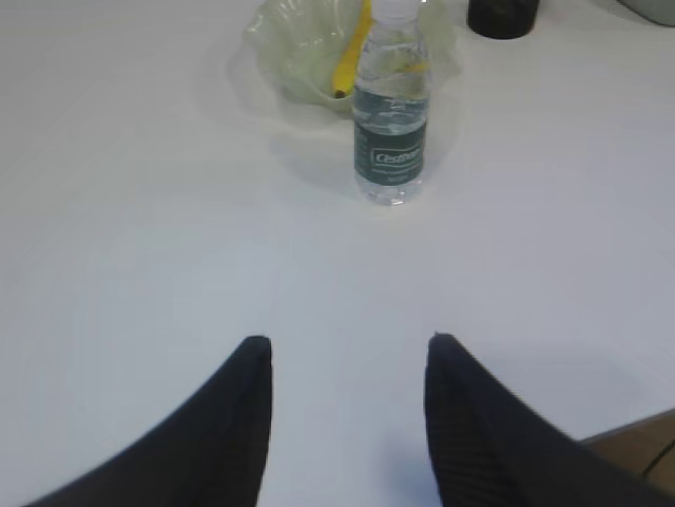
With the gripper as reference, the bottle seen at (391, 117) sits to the right.
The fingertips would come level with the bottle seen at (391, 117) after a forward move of 28.5 cm.
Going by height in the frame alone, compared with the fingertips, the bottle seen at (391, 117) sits higher.
